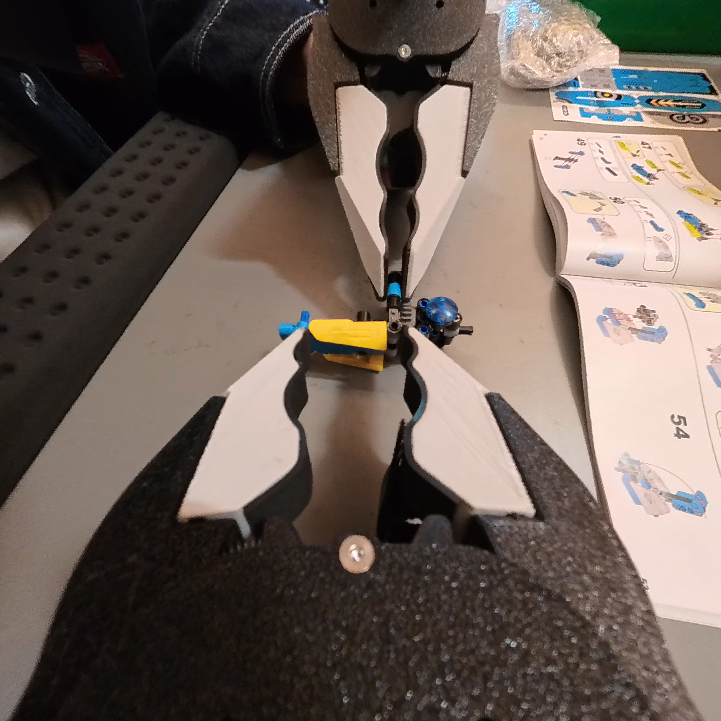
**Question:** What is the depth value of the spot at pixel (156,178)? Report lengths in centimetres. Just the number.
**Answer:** 24.1

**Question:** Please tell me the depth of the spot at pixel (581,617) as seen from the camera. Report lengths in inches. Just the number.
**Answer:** 1.7

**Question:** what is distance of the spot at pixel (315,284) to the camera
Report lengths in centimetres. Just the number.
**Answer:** 21.4

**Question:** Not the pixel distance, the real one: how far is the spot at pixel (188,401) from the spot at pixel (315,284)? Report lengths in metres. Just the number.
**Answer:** 0.110

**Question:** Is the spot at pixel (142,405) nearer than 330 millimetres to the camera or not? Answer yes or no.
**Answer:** Yes.

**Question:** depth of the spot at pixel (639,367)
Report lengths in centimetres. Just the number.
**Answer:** 16.7

